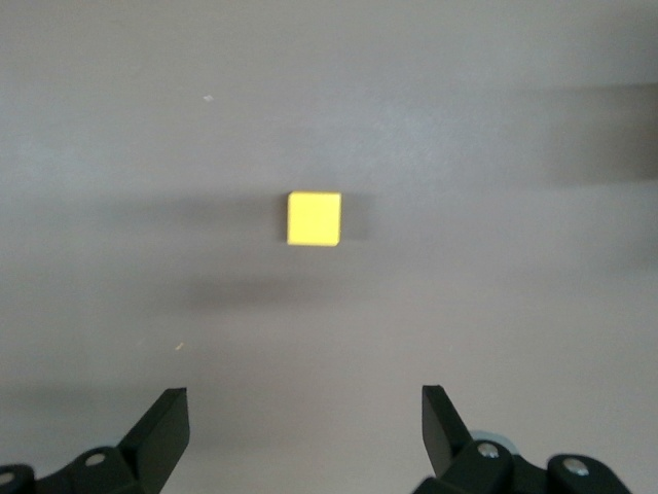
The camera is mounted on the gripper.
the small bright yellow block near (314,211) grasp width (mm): 49
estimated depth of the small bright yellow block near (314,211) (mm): 381
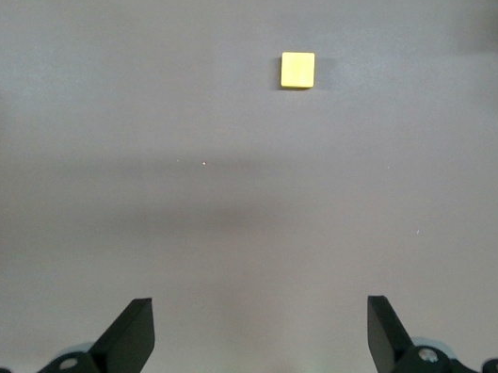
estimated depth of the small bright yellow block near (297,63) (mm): 546
